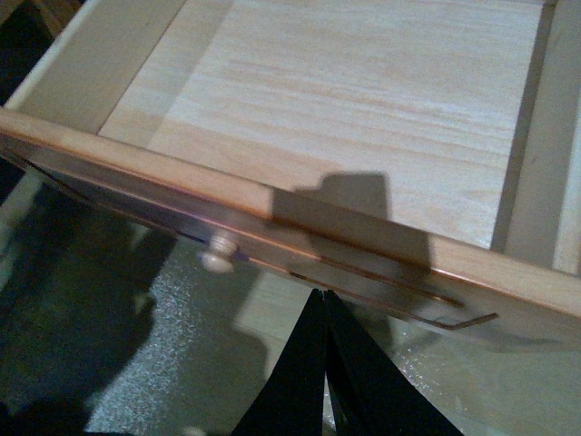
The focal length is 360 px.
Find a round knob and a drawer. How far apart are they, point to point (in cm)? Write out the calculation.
Round knob: pixel (216, 258), depth: about 21.9 cm
Drawer: pixel (379, 153), depth: about 27.0 cm
Gap across the image: about 13.3 cm
Depth gap = 27.0 - 21.9 = 5.1 cm
Distance = sqrt(gap across the image^2 + depth gap^2) = sqrt(13.3^2 + 5.1^2) = 14.2 cm
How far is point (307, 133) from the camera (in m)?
0.288
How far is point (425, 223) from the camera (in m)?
0.245
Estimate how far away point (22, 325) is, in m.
0.639
